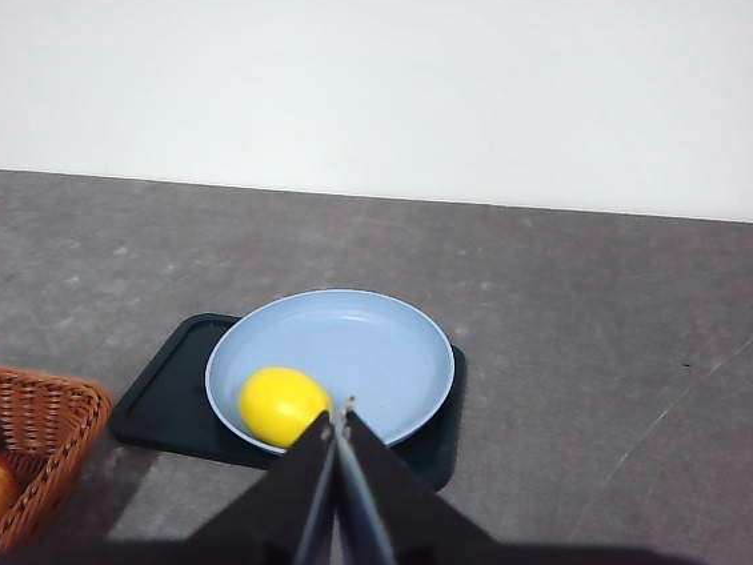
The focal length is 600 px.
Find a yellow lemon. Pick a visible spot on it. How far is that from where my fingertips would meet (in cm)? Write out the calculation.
Where the fingertips would meet: at (341, 454), depth ≈ 12.3 cm
Yellow lemon: at (281, 403), depth ≈ 41.3 cm
Forward = object depth − fingertip depth = 41.3 − 12.3 = 29.0 cm
Right of the fingertips ≈ -3.9 cm
Down from the fingertips ≈ 3.5 cm
Distance = √(forward² + right² + down²) = √(29.0² + (-3.9)² + 3.5²) = 29.5 cm
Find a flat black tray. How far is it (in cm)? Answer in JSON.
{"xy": [160, 397], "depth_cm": 49.3}
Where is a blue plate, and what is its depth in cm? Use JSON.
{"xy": [365, 345], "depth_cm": 52.2}
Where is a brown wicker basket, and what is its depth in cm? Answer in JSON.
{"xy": [40, 405], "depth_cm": 43.4}
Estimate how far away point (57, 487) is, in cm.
36.3
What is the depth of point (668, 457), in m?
0.43
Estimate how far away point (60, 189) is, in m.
0.86
